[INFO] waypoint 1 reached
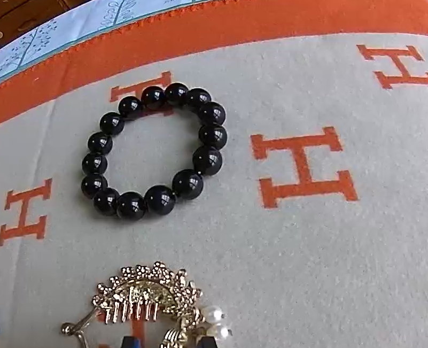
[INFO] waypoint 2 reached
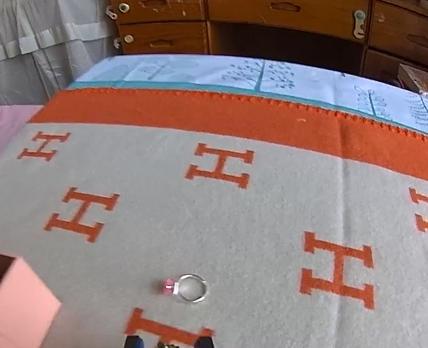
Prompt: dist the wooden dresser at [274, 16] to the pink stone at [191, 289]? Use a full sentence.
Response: The distance of the wooden dresser at [274, 16] from the pink stone at [191, 289] is about 958 millimetres.

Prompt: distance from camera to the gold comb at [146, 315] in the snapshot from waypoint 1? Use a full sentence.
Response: The distance between the camera and the gold comb at [146, 315] in the snapshot from waypoint 1 comes out to 135 millimetres.

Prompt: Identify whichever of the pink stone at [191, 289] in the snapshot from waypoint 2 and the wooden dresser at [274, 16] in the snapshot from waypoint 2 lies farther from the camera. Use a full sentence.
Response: Of the pink stone at [191, 289] in the snapshot from waypoint 2 and the wooden dresser at [274, 16] in the snapshot from waypoint 2, the one with the larger depth is the wooden dresser.

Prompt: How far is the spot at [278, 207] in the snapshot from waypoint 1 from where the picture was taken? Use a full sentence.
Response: The distance from the camera to the spot at [278, 207] in the snapshot from waypoint 1 is 149 millimetres.

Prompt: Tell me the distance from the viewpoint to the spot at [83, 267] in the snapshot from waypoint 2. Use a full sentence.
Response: The spot at [83, 267] in the snapshot from waypoint 2 lies at roughly 179 millimetres from the camera.

